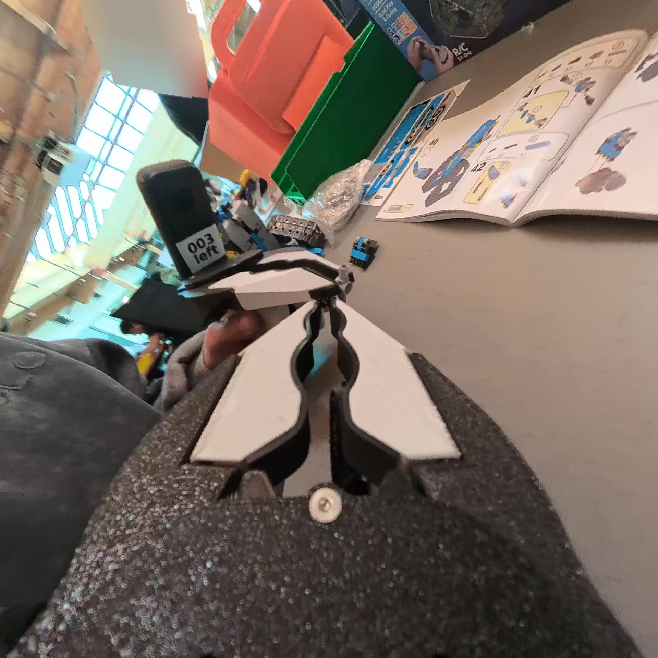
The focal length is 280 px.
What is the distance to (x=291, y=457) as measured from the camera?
0.072 m

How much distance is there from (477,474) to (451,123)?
363 mm

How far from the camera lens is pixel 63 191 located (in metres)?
4.549

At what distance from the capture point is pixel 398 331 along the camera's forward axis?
218 millimetres

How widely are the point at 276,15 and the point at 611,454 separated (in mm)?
805

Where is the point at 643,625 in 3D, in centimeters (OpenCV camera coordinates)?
(9.1, 8.6, 8.0)

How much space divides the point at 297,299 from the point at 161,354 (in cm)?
355.6

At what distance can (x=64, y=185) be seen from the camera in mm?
3790

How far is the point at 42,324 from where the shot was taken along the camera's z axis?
4.787 metres

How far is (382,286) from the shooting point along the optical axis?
0.265 meters

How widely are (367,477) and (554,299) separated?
13.5 cm

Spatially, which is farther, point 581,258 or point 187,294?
point 187,294

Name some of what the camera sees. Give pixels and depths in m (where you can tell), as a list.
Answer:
- small blue-black assembly [361,249]: 0.308 m
- plastic bag [338,195]: 0.377 m
- tiny black pin [324,302]

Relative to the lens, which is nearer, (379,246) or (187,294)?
(187,294)

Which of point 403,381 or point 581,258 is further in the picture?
point 581,258

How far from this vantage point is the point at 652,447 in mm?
94

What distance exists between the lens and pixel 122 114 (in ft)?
15.502

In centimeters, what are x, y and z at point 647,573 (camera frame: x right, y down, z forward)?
(9.6, 7.4, 8.3)
